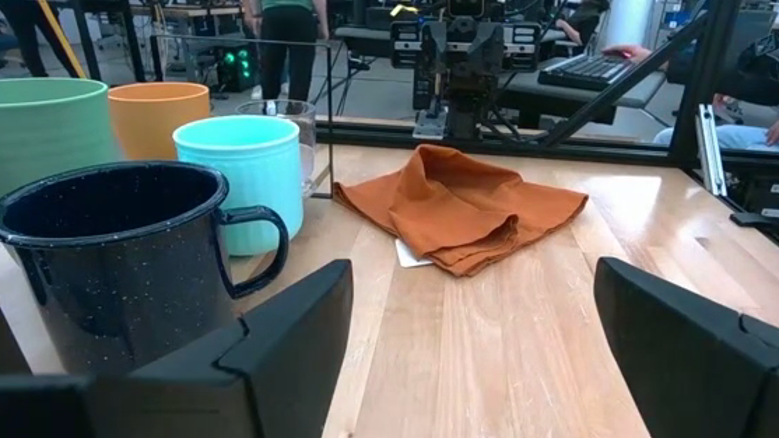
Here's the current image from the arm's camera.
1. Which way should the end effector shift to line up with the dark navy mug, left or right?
Left
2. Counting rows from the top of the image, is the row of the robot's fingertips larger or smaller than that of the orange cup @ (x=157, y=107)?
Larger
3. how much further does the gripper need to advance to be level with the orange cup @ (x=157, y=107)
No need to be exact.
About 26 cm
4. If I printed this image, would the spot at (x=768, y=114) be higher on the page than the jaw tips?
Yes
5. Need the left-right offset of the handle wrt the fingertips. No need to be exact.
11 cm left
